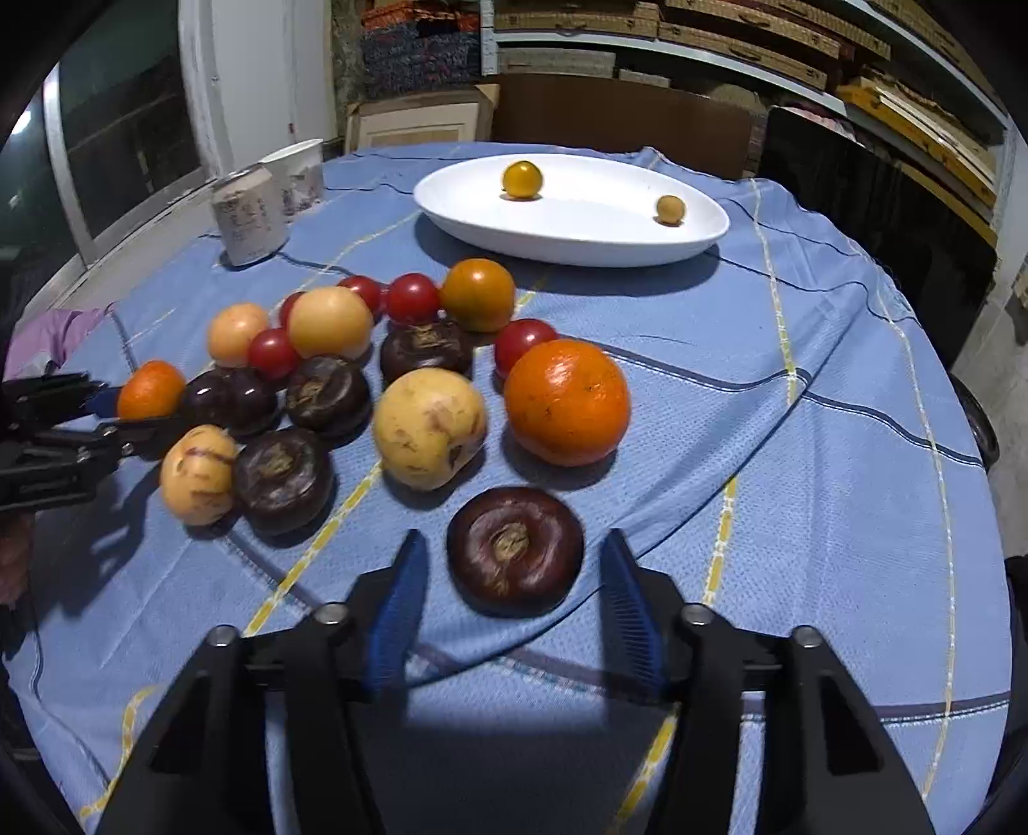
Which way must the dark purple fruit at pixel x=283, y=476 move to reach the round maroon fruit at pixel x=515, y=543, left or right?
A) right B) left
A)
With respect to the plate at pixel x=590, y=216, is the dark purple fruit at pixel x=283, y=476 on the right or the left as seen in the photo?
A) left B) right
A)
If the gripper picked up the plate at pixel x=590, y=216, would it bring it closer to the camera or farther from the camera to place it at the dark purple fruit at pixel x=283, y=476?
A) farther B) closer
B)
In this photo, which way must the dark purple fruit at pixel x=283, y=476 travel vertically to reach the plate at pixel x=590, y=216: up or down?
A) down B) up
B)
